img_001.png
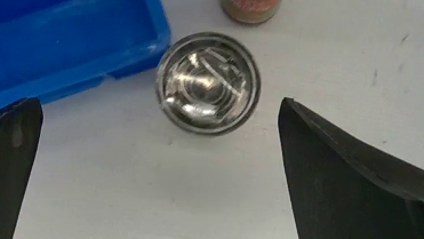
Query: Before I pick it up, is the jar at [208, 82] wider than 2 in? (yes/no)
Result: yes
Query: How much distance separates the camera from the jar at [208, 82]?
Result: approx. 10.5 in
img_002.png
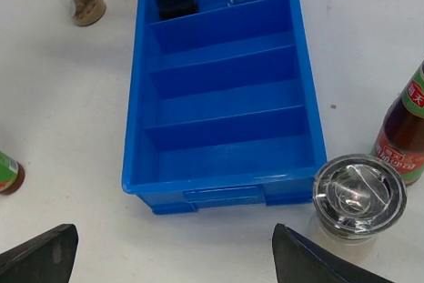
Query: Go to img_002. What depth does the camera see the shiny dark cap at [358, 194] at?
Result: approx. 9.9 in
